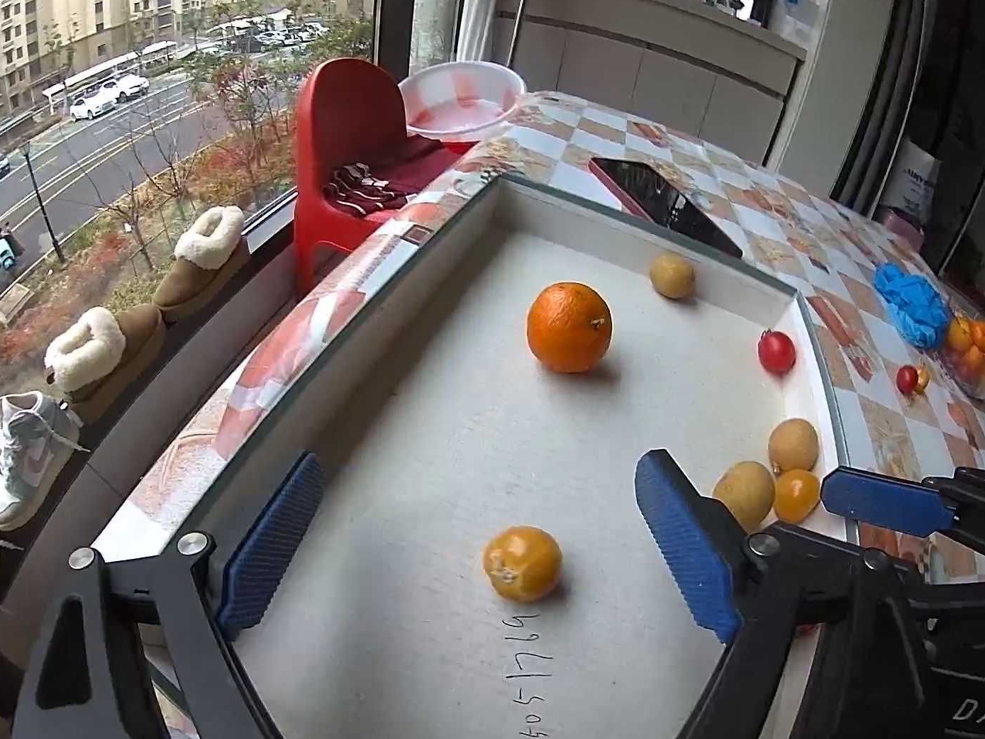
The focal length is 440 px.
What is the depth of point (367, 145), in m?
0.865
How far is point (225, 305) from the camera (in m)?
0.765
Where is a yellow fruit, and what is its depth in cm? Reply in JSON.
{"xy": [743, 486], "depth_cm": 13.1}
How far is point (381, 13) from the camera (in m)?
1.007
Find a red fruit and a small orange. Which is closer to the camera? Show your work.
Red fruit: at (775, 345), depth ≈ 20.6 cm
Small orange: at (570, 317), depth ≈ 17.1 cm
Depths: 17.1 < 20.6
Answer: small orange
